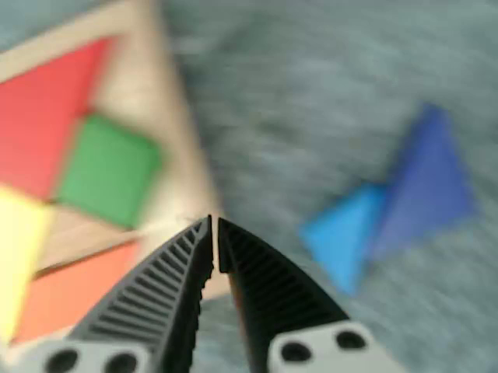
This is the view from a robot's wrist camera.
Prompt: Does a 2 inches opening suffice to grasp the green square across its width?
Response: Yes

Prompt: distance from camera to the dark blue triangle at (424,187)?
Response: 5.2 inches

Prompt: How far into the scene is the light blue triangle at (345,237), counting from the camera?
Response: 5.4 inches

